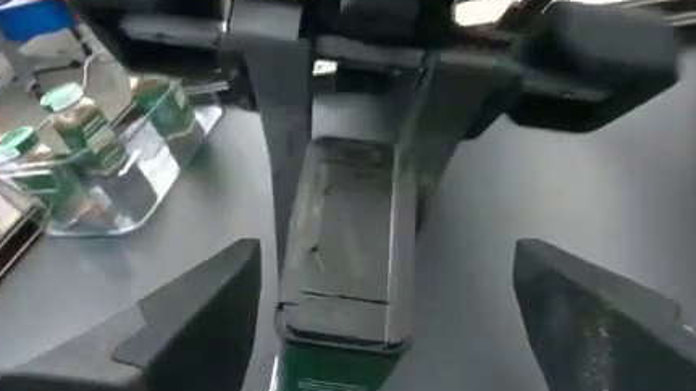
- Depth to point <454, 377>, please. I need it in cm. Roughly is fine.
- 32 centimetres
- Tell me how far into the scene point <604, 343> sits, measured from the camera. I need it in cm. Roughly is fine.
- 8 centimetres
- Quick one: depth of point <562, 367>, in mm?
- 89 millimetres
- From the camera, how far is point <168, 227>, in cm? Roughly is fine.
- 52 centimetres
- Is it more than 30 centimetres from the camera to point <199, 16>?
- no
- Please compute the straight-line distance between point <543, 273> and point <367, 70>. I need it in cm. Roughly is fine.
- 10 centimetres
